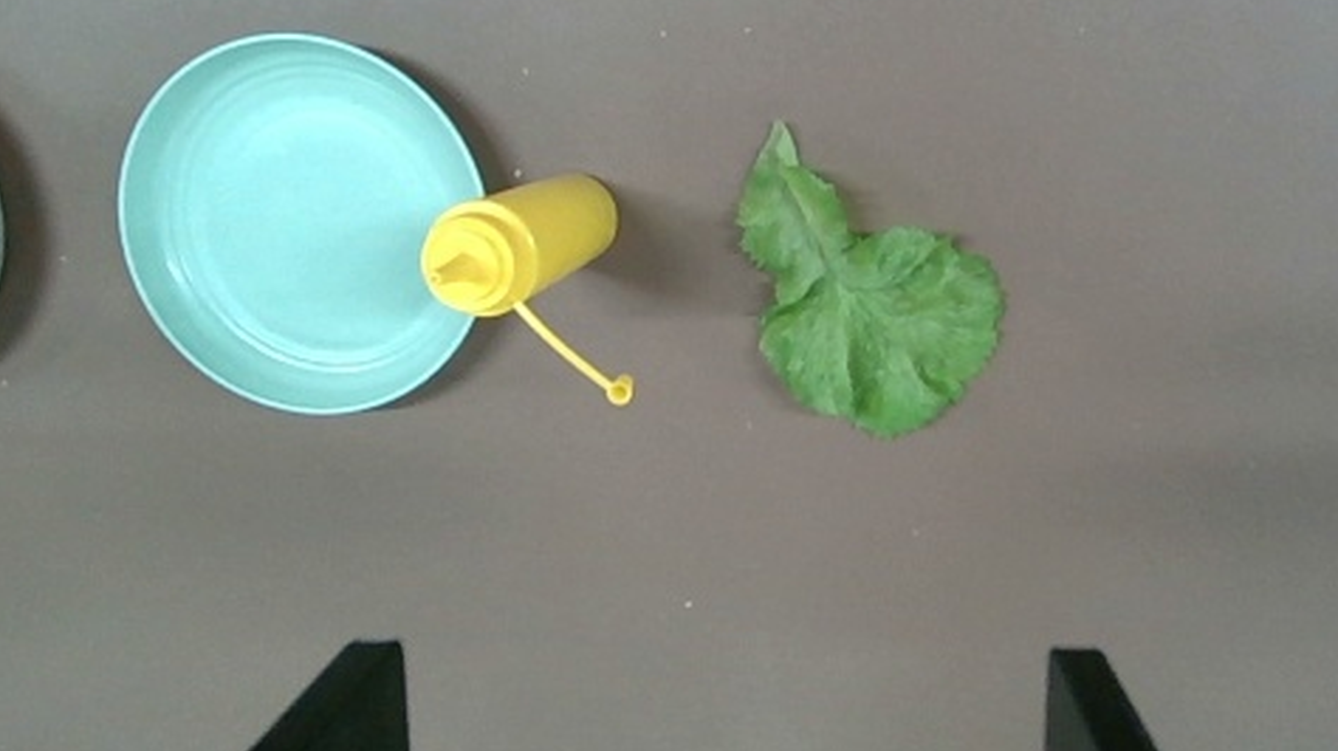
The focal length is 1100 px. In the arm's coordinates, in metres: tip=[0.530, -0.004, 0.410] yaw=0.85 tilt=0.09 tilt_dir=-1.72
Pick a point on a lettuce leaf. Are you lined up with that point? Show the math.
Lettuce leaf: at (868, 306)
Where the gripper would land: (840, 263)
Error right in the image ≈ 0.013 m
Error up in the image ≈ -0.023 m
Image right, in the arm's axes = (cos(yaw), sin(yaw)) = (cos(0.85), sin(0.85)) = (0.660, 0.751)
Image up, in the arm's axes = (-sin(yaw), cos(yaw)) = (-0.751, 0.660)
Move = error right * image right + error up * image up = 0.013 * (0.660, 0.751) + (-0.023) * (-0.751, 0.660) = (0.026, -0.005) m
New position = tip + move = (0.530, -0.004) + (0.026, -0.005) = (0.556, -0.009) m
Distance to move = sqrt(0.026^2 + (-0.005)^2) = 0.026 m
Lined up (within 0.02 m)? 0.026 >= 0.02, so no
